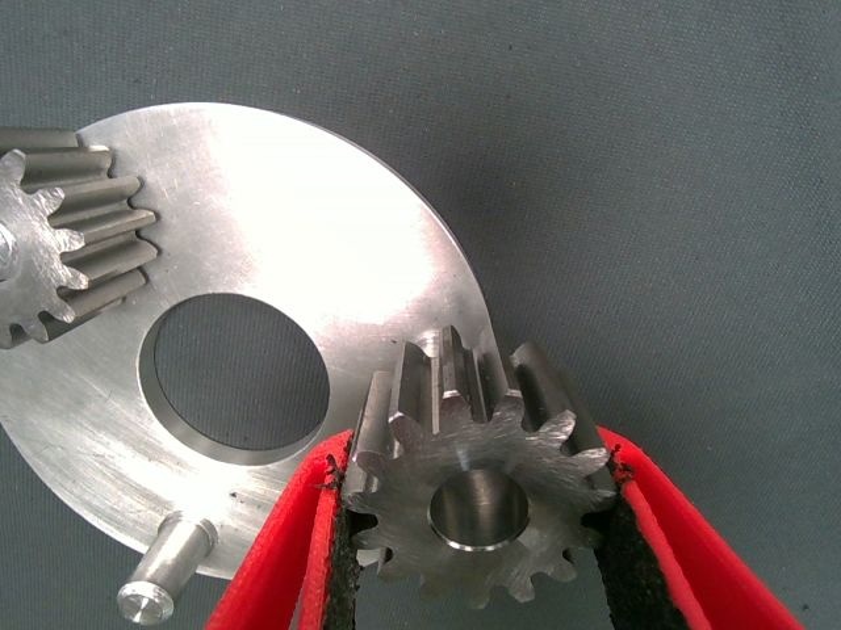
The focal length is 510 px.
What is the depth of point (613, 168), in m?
0.118
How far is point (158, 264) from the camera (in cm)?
12.0
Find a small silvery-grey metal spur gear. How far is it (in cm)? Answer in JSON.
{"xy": [480, 487], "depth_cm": 7.9}
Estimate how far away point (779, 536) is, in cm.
15.3
